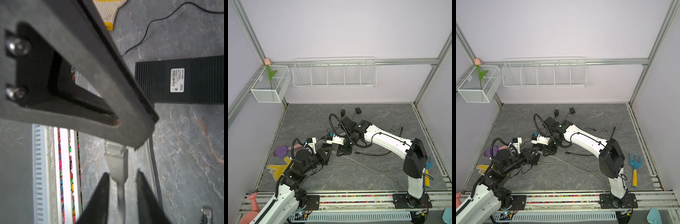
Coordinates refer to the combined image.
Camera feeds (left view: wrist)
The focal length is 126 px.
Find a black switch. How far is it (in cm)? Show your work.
Pixel: (183, 79)
Edge pixels: (182, 59), (185, 103)
Apparent size = sqrt((185 - 182)**2 + (103 - 59)**2) = 44 px
Physical size ~ 6.6 cm
Depth = focal length * physical size / apparent size = 126 * 6.6 / 44 = 18.9 cm
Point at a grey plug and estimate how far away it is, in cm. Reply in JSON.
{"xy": [116, 161], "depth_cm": 7.8}
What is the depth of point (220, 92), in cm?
18.2
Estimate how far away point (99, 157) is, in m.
0.263
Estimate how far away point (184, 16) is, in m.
0.229
